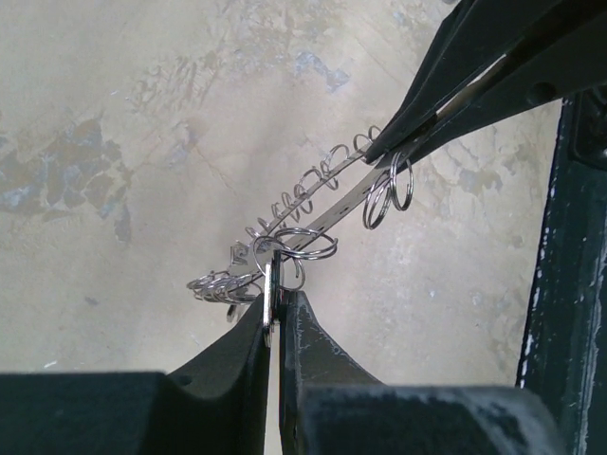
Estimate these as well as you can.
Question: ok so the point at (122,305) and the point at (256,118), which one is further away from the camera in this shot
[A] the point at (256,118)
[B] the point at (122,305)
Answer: A

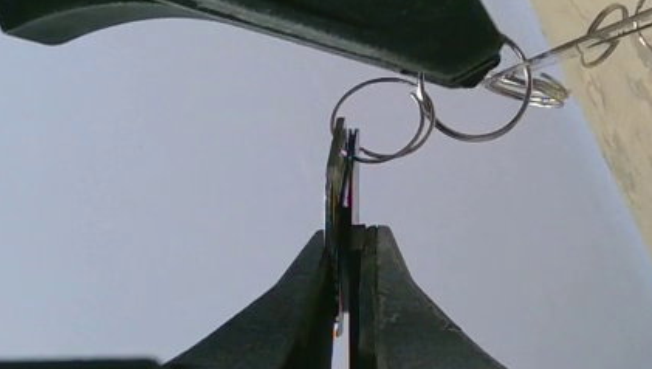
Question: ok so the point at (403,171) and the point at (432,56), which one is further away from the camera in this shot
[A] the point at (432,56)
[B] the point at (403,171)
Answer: B

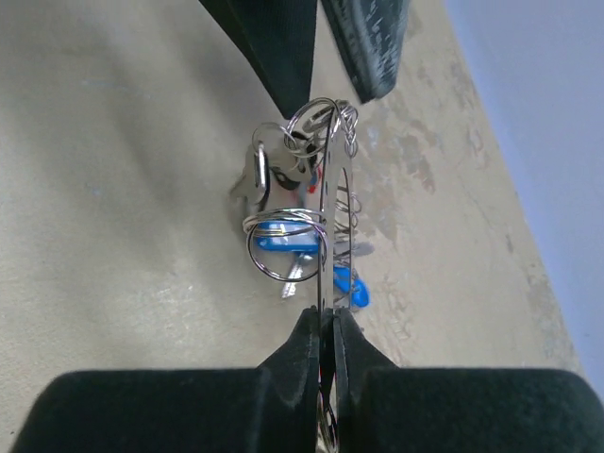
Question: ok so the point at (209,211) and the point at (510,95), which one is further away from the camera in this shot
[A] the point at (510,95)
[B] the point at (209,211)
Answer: A

